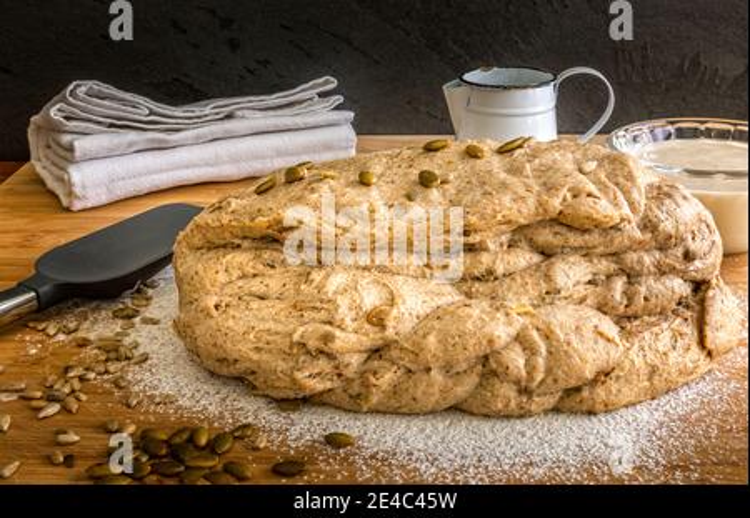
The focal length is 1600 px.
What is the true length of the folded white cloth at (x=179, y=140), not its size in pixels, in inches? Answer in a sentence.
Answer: The span of the folded white cloth at (x=179, y=140) along its longest direction is 8.6 in.
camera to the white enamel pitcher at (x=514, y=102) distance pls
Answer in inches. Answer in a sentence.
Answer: The white enamel pitcher at (x=514, y=102) lies at roughly 40.0 in from the camera.
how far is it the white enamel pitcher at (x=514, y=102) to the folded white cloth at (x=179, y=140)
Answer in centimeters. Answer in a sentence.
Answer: Measured in 3D, the distance from the white enamel pitcher at (x=514, y=102) to the folded white cloth at (x=179, y=140) is 23.8 cm.
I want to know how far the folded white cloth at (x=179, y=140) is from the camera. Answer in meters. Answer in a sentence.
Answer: The folded white cloth at (x=179, y=140) is at a depth of 1.098 m.
